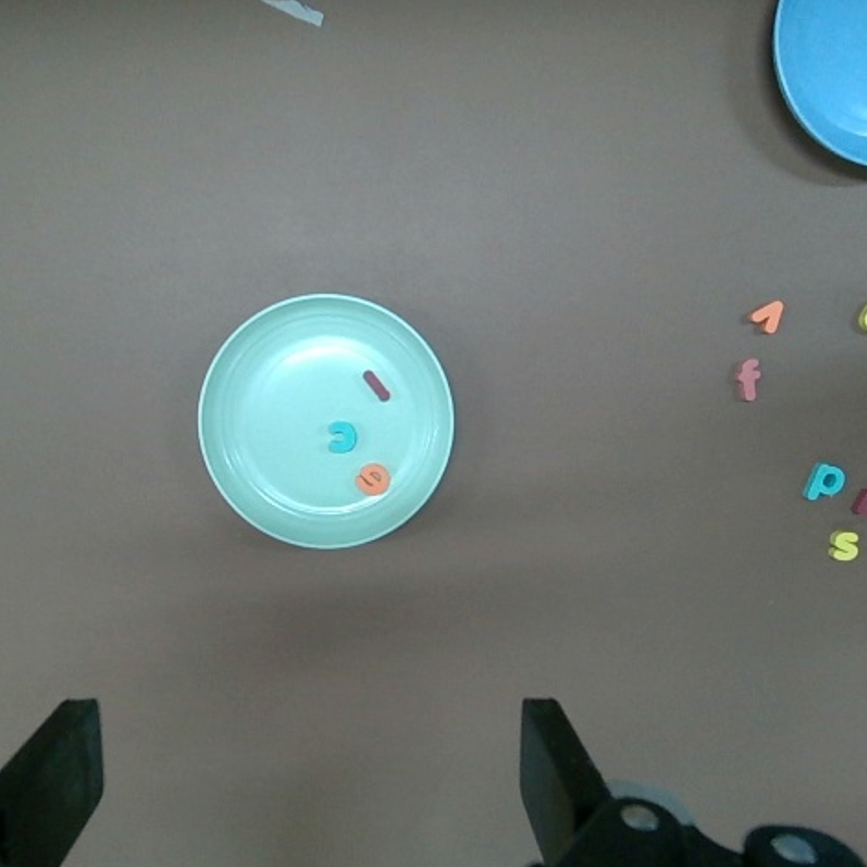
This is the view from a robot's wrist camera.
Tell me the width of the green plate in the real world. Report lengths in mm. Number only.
198
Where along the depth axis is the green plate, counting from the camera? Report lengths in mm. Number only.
567
